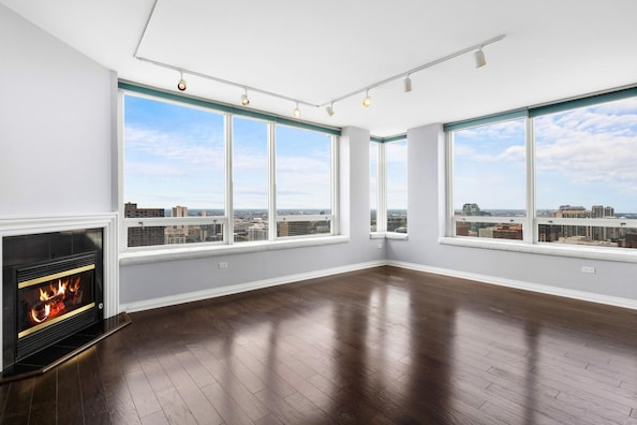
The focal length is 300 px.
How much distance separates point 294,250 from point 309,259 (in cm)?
35

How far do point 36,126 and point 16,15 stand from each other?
0.86 meters

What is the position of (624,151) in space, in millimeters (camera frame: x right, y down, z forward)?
(4036, -797, 3867)

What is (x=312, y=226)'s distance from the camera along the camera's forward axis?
5.66 metres

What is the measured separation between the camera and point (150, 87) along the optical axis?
3862 millimetres

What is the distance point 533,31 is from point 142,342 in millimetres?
4425

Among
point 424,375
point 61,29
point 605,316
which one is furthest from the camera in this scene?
point 605,316

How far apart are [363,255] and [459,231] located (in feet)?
6.15

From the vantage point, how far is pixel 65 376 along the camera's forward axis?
2.29 m

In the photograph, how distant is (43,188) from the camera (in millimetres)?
2704

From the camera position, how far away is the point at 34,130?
2.63 m

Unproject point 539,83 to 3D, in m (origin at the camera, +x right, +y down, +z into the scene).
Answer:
(2.75, -1.60, 3.65)

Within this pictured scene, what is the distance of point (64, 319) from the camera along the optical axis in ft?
9.36

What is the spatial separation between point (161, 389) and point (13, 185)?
2001 mm

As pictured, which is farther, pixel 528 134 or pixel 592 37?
pixel 528 134

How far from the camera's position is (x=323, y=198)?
19.2 ft

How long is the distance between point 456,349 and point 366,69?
9.63 feet

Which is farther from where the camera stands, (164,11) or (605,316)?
(605,316)

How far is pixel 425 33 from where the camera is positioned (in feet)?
8.45

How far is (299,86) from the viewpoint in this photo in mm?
3822

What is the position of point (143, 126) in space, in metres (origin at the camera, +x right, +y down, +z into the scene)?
(-2.24, -1.11, 3.92)

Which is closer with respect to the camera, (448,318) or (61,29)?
(61,29)

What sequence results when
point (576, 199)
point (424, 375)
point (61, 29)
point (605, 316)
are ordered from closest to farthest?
point (424, 375)
point (61, 29)
point (605, 316)
point (576, 199)
